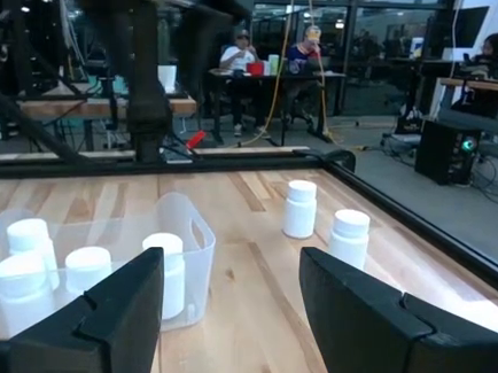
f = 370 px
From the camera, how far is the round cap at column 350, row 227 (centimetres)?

39.2cm or so.

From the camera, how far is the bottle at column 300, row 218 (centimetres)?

49.8cm or so.

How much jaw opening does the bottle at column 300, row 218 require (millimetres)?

39mm

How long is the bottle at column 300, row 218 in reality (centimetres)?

Around 7.9cm, longest side.

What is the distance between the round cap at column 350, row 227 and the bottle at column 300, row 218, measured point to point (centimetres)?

The distance is about 10.9cm.

